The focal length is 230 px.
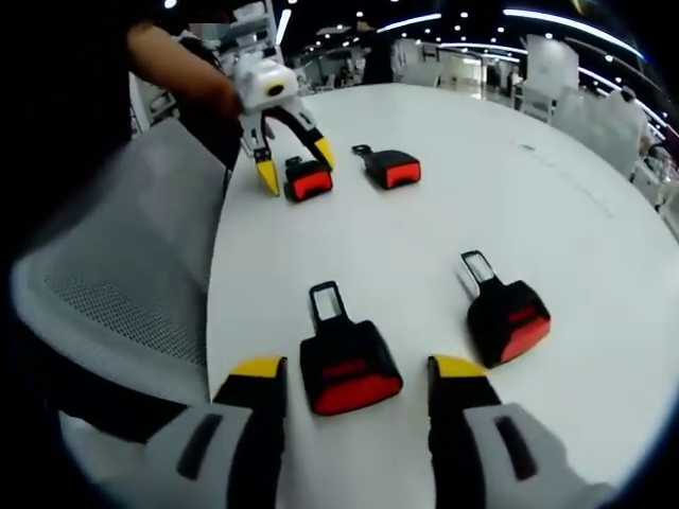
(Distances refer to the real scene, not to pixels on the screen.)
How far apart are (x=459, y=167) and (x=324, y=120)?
17.71 inches

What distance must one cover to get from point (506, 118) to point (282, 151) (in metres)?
0.778

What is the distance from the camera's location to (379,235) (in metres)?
0.200

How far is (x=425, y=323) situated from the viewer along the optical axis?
0.454 feet

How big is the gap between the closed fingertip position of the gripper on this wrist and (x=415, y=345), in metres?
0.040

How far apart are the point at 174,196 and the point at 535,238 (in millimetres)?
436

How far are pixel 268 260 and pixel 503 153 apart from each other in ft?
1.416

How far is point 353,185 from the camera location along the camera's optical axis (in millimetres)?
266

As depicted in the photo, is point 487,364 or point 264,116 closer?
point 487,364

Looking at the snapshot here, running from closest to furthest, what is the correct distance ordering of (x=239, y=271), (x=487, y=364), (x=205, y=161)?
1. (x=487, y=364)
2. (x=239, y=271)
3. (x=205, y=161)

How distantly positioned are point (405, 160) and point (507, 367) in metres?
0.224

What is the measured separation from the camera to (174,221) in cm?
21.3

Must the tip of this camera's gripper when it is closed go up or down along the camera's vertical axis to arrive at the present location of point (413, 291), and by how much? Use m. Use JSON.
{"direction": "up", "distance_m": 0.039}

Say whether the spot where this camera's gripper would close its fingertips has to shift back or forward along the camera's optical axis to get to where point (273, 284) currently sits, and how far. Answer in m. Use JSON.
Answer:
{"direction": "forward", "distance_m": 0.053}

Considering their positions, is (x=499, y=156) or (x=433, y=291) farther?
(x=499, y=156)

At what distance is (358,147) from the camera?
0.342 meters

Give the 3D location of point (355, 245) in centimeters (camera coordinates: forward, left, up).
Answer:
(19.6, -0.7, 1.3)

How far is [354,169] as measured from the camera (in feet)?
0.971

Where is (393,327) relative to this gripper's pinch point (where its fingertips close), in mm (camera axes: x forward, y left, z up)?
(15, -26, 17)

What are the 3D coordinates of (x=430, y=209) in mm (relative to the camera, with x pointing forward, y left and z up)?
(216, -85, 52)

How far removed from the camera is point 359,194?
250 mm

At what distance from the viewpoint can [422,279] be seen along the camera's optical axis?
0.162 metres

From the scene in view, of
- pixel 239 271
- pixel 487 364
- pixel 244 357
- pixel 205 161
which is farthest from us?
pixel 205 161

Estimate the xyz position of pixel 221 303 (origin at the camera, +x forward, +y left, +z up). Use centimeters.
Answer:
(17.2, 11.1, -3.9)

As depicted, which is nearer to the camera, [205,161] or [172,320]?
[172,320]

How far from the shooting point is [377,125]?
0.448m

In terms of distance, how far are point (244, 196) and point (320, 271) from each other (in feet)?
0.663
